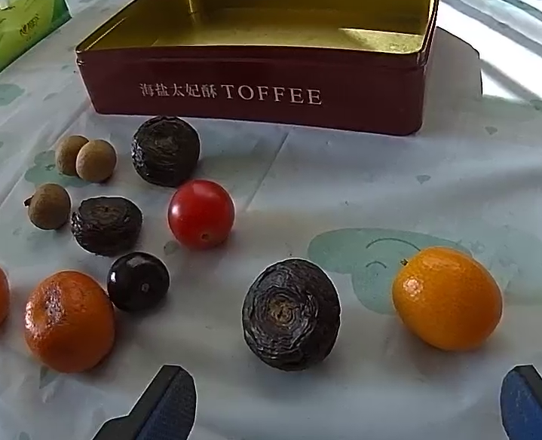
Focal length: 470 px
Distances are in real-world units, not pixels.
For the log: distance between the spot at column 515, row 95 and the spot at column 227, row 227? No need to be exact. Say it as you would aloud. twenty-one centimetres
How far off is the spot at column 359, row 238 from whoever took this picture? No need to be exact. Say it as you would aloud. twenty-one centimetres
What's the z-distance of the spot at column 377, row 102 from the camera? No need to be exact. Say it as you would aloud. twenty-four centimetres
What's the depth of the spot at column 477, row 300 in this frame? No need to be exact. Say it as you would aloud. fifteen centimetres
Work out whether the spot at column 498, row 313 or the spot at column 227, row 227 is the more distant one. the spot at column 227, row 227
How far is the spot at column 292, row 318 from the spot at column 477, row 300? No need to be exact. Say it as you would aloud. six centimetres
